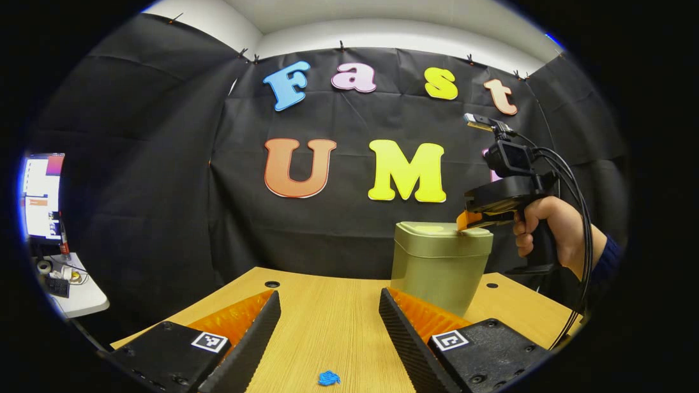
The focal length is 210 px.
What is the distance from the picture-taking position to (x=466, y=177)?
84.6 cm

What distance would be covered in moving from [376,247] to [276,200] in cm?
44.8

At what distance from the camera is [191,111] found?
2.055 feet

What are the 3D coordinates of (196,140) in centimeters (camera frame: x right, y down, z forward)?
(-65.9, -29.9, 68.2)

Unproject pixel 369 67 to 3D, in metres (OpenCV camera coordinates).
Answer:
(0.120, -0.782, 0.886)

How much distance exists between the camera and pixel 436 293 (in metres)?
0.328

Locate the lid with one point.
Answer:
(438, 230)

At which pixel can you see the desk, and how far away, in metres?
[323, 318], 0.405 metres

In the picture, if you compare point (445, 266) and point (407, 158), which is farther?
point (407, 158)

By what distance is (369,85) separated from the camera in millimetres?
885

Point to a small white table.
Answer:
(80, 299)

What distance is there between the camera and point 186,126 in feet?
2.021

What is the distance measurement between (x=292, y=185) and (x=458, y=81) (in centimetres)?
109.2

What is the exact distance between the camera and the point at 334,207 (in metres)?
0.780

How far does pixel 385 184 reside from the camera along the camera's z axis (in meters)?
0.829

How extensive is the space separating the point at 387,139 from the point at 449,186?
1.206ft

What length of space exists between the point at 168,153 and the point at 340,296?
0.869m

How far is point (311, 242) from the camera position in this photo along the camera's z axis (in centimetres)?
76.1

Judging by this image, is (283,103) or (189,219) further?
(283,103)
